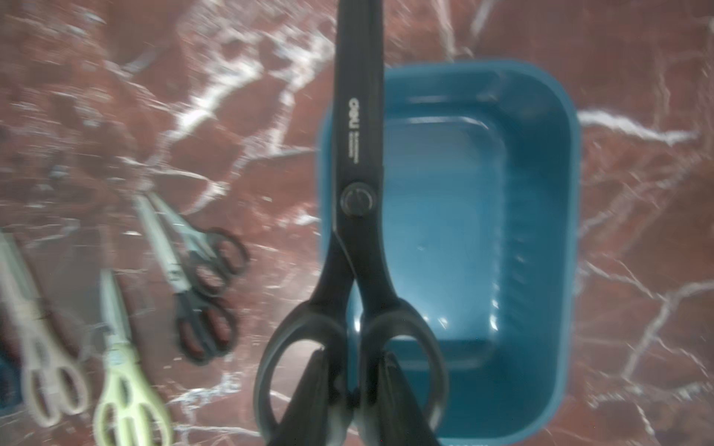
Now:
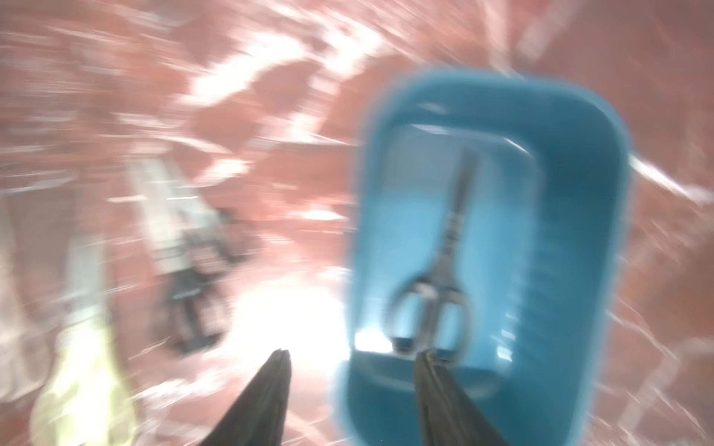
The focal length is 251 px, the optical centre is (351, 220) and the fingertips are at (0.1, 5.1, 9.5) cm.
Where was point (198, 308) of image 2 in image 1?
[211, 318]
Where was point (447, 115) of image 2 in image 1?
[404, 105]
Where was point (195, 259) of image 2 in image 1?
[200, 277]
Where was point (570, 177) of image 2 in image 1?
[528, 143]
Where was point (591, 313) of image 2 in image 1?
[561, 273]
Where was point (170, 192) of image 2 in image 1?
[171, 220]
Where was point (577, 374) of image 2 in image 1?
[556, 333]
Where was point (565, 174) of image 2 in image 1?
[524, 141]
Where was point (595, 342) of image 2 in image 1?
[565, 302]
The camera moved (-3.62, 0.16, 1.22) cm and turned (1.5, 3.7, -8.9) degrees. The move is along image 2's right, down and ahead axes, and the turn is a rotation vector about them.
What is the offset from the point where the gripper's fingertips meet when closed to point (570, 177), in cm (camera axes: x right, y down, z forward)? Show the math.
In image 1: (528, 143)
Lens distortion: small
Corrected for the turn = (528, 143) rotated by (-1.5, -3.7, 8.9) degrees = (512, 179)
Shift in x = 512 − 570 = -58 px
Pixels from centre = 512 − 351 = 161 px
Depth = (focal length × move right − pixels from centre × move ahead) ÷ shift = (251 × (-3.62) − 161 × 1.22) ÷ (-58) = (-908.62 − 196.42) ÷ (-58) = -1105.04 ÷ (-58) = 19.1 cm
Right of the camera ≈ 16.7 cm
Down from the camera ≈ -3.0 cm
From the fingertips = (right, down, depth) − fingertips = (16.7, -3.0, 19.1) − (0.1, 5.1, 9.5) = (16.6, -8.1, 9.6) cm
Between the fingers? no
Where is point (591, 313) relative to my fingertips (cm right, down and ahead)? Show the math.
In image 1: (561, 273)
Lens distortion: small
Corrected for the turn = (561, 273) rotated by (-1.5, -3.7, 8.9) degrees = (526, 307)
Shift in x = 526 − 591 = -65 px
Pixels from centre = 526 − 351 = 175 px
Depth = (focal length × move right − pixels from centre × move ahead) ÷ shift = (251 × (-3.62) − 175 × 1.22) ÷ (-65) = (-908.62 − 213.5) ÷ (-65) = -1122.12 ÷ (-65) = 17.3 cm
Right of the camera ≈ 16.7 cm
Down from the camera ≈ 6.0 cm
From the fingertips = (right, down, depth) − fingertips = (16.7, 6.0, 17.3) − (0.1, 5.1, 9.5) = (16.6, 0.9, 7.8) cm
Between the fingers? no
